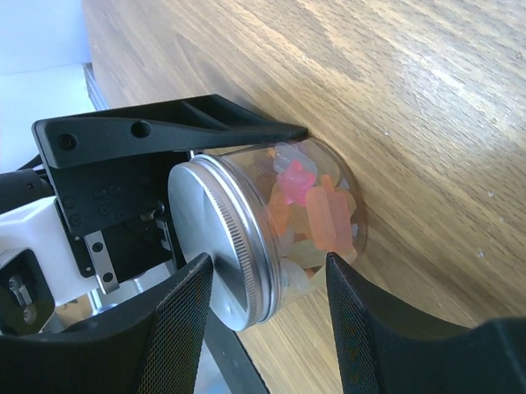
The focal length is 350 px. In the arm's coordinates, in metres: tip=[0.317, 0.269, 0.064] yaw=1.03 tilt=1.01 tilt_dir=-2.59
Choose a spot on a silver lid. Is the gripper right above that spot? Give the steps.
Silver lid: pixel (215, 222)
Where the gripper would land: (267, 259)
Offset right in the image: about -0.007 m
Offset up in the image: about 0.021 m
Image right, in the arm's axes = (cos(yaw), sin(yaw)) = (cos(1.03), sin(1.03)) = (0.515, 0.857)
Image up, in the arm's axes = (-sin(yaw), cos(yaw)) = (-0.857, 0.515)
Move = offset right * image right + offset up * image up = -0.007 * (0.515, 0.857) + 0.021 * (-0.857, 0.515) = (-0.022, 0.005) m
Target = tip + move = (0.317, 0.269) + (-0.022, 0.005) = (0.295, 0.274) m
Distance to move = sqrt((-0.022)^2 + 0.005^2) = 0.023 m
Lined up (within 0.02 m)? 0.023 >= 0.02, so no
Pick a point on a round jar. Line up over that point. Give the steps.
Round jar: pixel (266, 209)
Where the gripper would land: (267, 259)
Offset right in the image: about 0.003 m
Offset up in the image: about 0.025 m
Image right, in the arm's axes = (cos(yaw), sin(yaw)) = (cos(1.03), sin(1.03)) = (0.515, 0.857)
Image up, in the arm's axes = (-sin(yaw), cos(yaw)) = (-0.857, 0.515)
Move = offset right * image right + offset up * image up = 0.003 * (0.515, 0.857) + 0.025 * (-0.857, 0.515) = (-0.020, 0.015) m
Target = tip + move = (0.317, 0.269) + (-0.020, 0.015) = (0.297, 0.284) m
Distance to move = sqrt((-0.020)^2 + 0.015^2) = 0.025 m
Lined up to begin with (within 0.02 m)? 0.025 >= 0.02, so no
